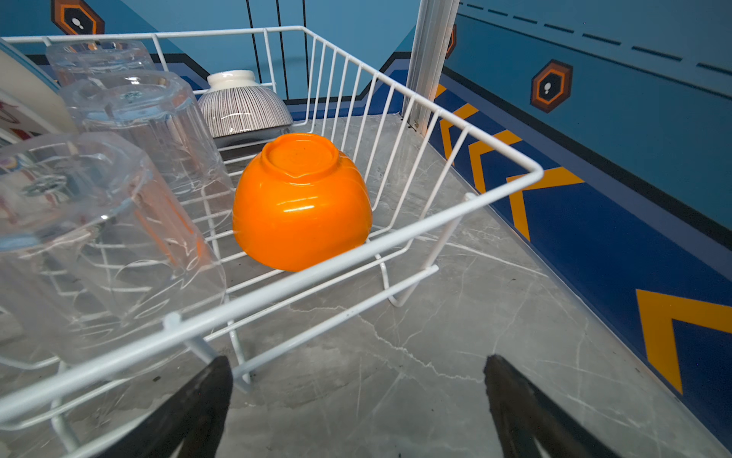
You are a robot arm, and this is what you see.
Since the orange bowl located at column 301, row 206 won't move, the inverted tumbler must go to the right in the image to meet it.
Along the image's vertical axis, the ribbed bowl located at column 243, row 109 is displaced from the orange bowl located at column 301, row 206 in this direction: up.
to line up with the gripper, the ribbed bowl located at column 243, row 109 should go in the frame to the right.
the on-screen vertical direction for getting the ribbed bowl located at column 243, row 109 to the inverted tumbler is down
